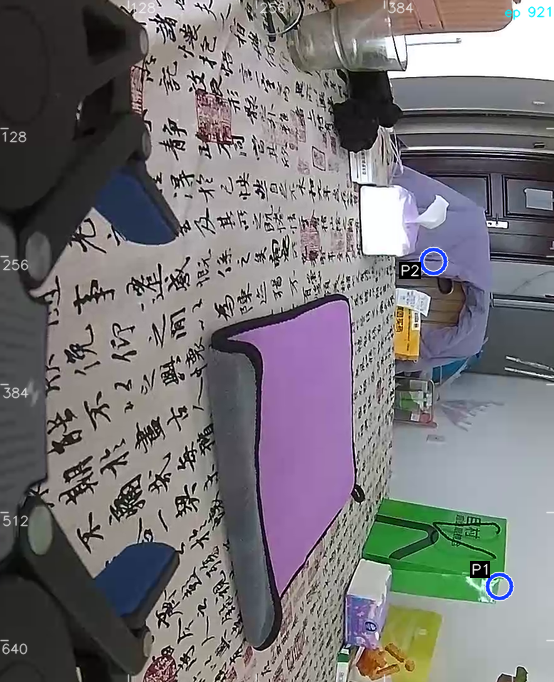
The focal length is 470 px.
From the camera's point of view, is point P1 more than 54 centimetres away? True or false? True
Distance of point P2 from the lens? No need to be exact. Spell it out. One hundred twenty-one centimetres
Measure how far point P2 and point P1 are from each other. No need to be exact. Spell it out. Ninety-six centimetres
